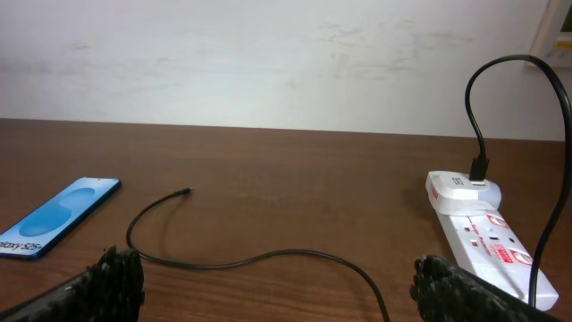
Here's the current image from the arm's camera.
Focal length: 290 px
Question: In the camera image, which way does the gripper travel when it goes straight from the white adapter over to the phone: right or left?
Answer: left

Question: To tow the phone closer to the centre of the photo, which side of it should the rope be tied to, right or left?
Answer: right

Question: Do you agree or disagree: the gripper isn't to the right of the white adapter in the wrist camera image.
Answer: agree

